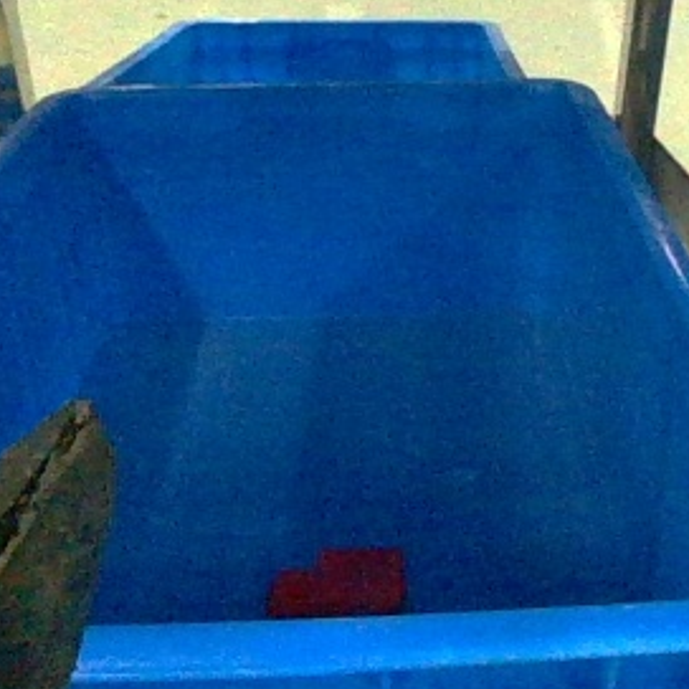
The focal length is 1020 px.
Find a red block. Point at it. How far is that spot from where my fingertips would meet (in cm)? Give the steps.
Where the fingertips would meet: at (526, 450), depth ≈ 10.1 cm
Red block: at (338, 583), depth ≈ 43.5 cm
Forward = object depth - fingertip depth = 43.5 - 10.1 = 33.4 cm
Right of the fingertips ≈ -5.1 cm
Down from the fingertips ≈ 13.3 cm
Total distance = sqrt(forward^2 + right^2 + down^2) = sqrt(33.4^2 + (-5.1)^2 + 13.3^2) = 36.3 cm
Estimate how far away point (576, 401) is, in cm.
59.8
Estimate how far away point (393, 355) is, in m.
0.65
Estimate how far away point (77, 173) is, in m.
0.61
